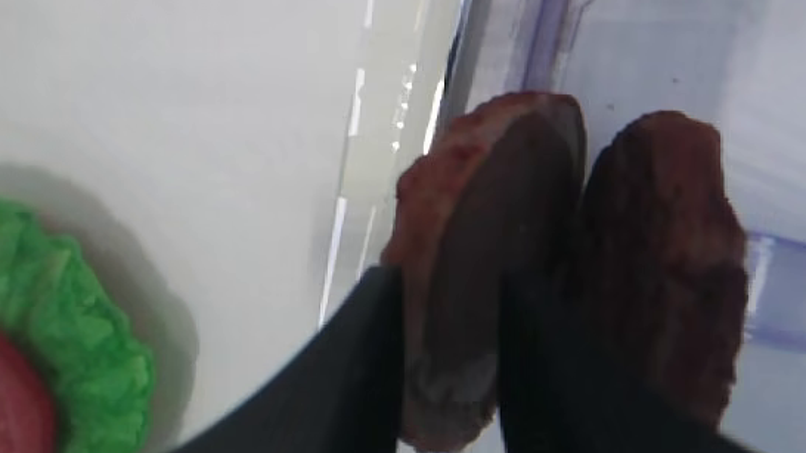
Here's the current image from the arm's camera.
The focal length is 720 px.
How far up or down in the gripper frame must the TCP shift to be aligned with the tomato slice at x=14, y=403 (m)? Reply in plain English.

Nudge it 0.061 metres down.

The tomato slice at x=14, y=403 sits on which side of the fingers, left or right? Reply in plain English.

Left, as far as I can tell.

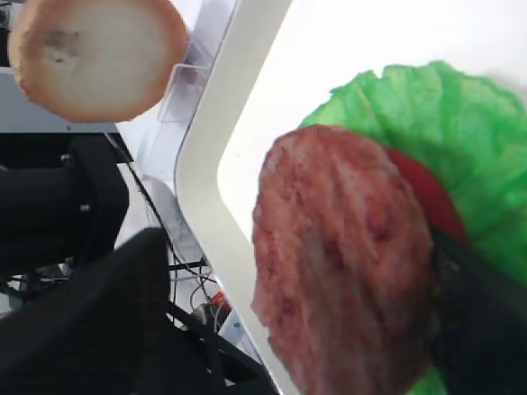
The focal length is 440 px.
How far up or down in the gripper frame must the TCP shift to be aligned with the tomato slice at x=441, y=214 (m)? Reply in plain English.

Nudge it 0.007 metres up.

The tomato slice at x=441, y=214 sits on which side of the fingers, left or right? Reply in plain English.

Right, as far as I can tell.

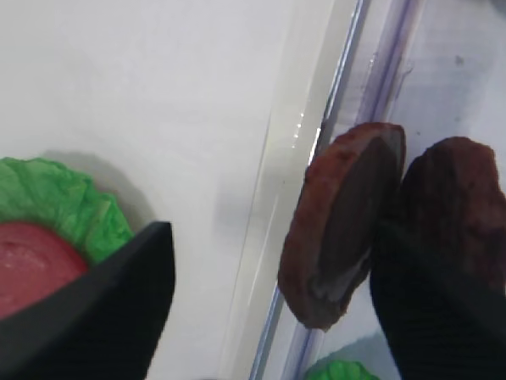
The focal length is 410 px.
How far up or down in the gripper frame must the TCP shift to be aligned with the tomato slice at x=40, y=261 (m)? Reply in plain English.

Nudge it 0.047 metres down.

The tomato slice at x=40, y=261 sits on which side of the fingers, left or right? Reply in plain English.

Left, as far as I can tell.

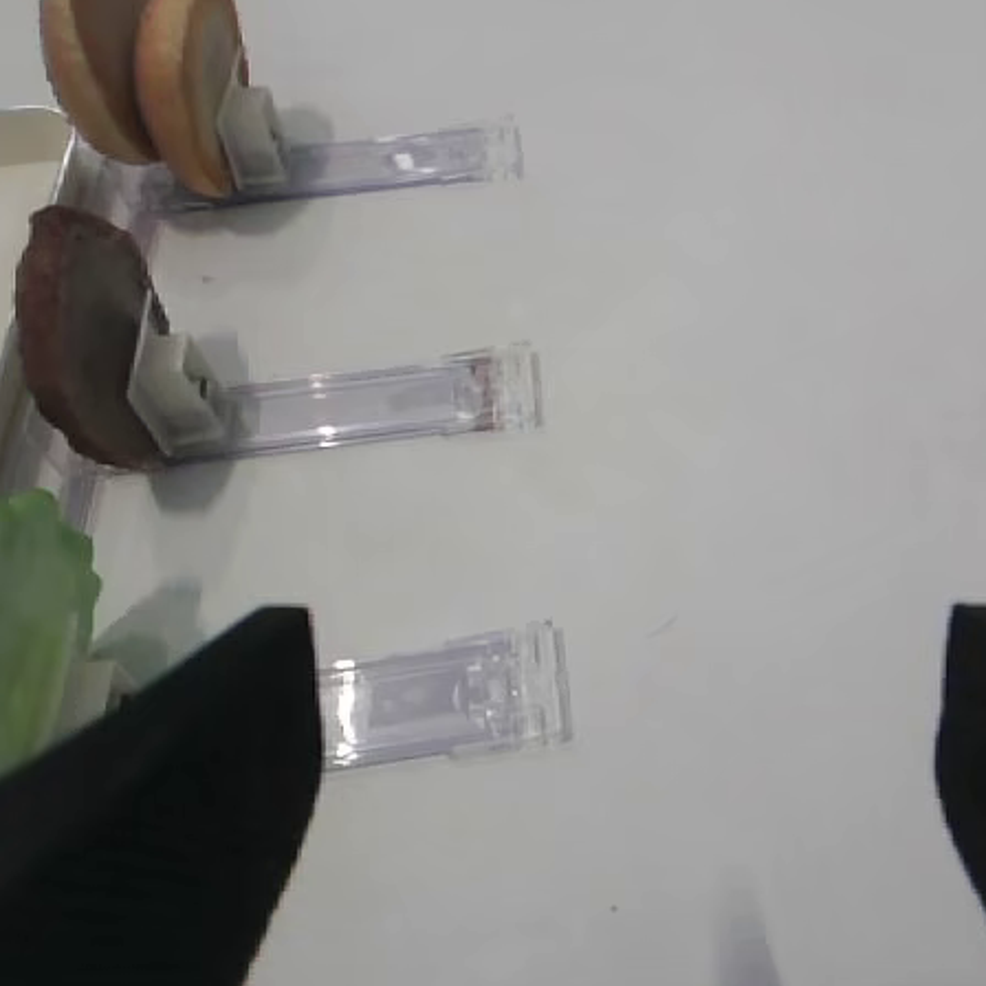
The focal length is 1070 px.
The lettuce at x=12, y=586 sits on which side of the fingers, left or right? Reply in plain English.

Left, as far as I can tell.

